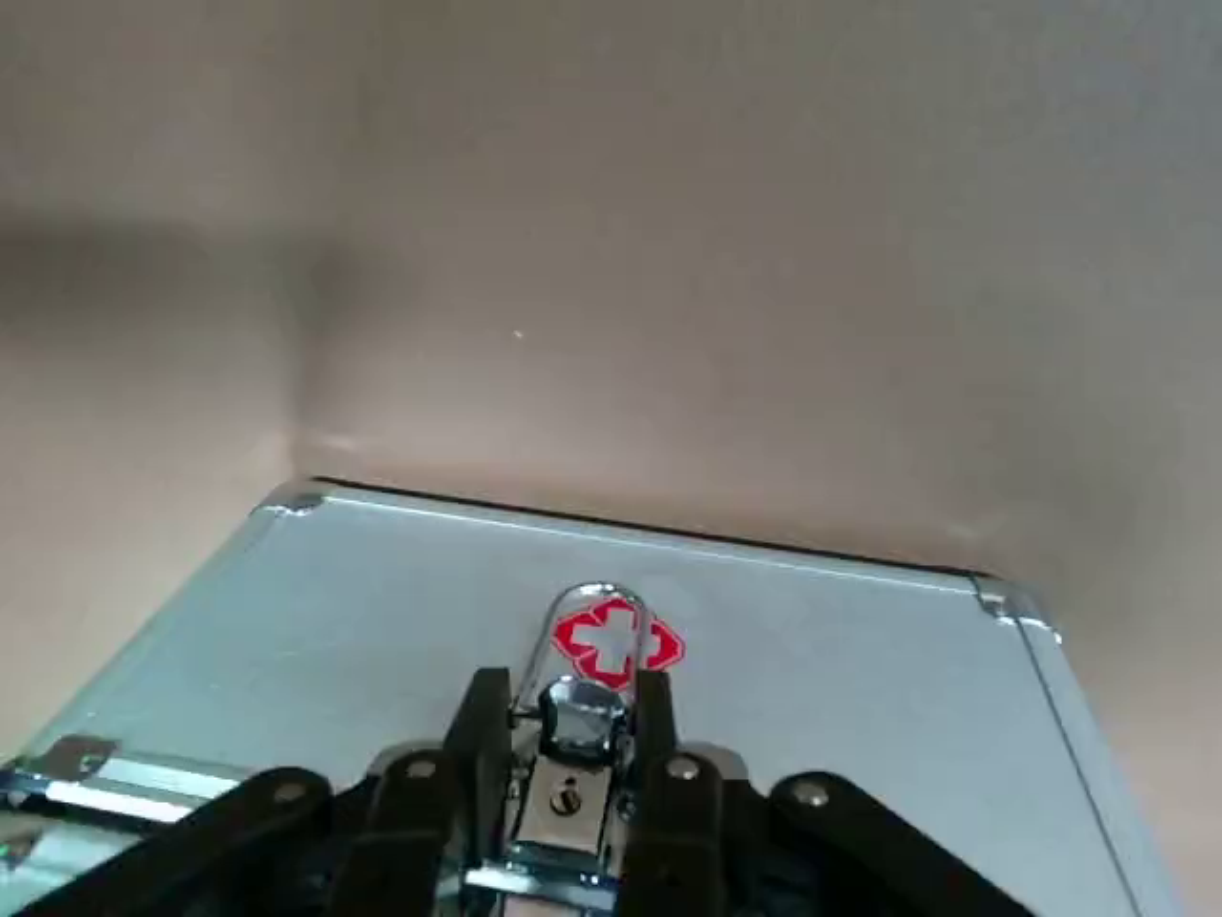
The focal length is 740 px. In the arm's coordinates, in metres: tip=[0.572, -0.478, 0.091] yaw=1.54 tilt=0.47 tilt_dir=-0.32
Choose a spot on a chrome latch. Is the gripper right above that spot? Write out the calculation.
Chrome latch: at (606, 646)
Spot straight below the gripper: (575, 709)
Error right in the picture ≈ 0.001 m
Error up in the picture ≈ -0.013 m, after correcting for the viewing angle (in raw pixels, the point is above the landing spot)
Picture right, in the arm's axes = (cos(yaw), sin(yaw)) = (cos(1.54), sin(1.54)) = (0.031, 1.000)
Picture up, in the arm's axes = (-sin(yaw), cos(yaw)) = (-1.000, 0.031)
Move = error right · picture right + error up · picture up = 0.001 · (0.031, 1.000) + (-0.013) · (-1.000, 0.031) = (0.013, 0.001) m
New position = tip + move = (0.572, -0.478) + (0.013, 0.001) = (0.585, -0.477) m
Distance to move = √(0.013² + 0.001²) = 0.013 m
Lined up (within 0.02 m)? 0.013 < 0.02, so yes
